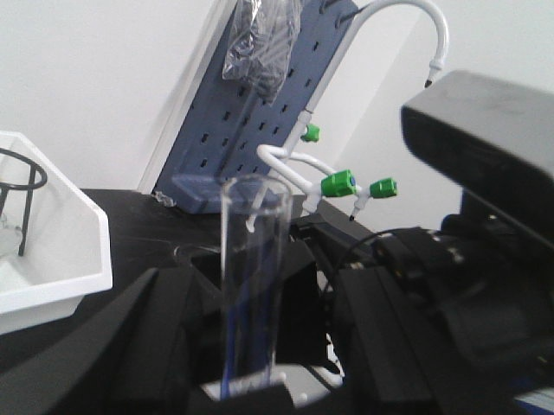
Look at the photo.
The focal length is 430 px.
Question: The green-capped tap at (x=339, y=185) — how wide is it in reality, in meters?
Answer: 0.053

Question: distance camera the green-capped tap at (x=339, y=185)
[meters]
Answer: 0.670

